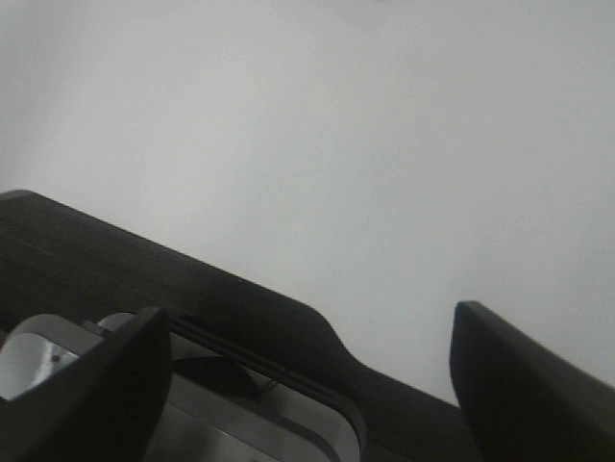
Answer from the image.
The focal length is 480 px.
Need depth of pixel (x=43, y=118) from the camera. [centimetres]

45.5cm

Looking at this photo, what's the depth of pixel (x=405, y=294) in centimetres?

35.7cm

Could you tell me how far apart pixel (x=344, y=43) and pixel (x=43, y=118) really are in centimetres?

28.8cm

Which would the camera see as farther away: pixel (x=580, y=50) or pixel (x=479, y=323)?

Pixel (x=580, y=50)

What distance is pixel (x=350, y=305) from the camera at in centimetres?

36.3cm

Depth reading at pixel (x=602, y=177) in centimetres?

34.2cm

Where along the depth axis is pixel (x=344, y=43), counting from the camera in centimetres?

40.2cm

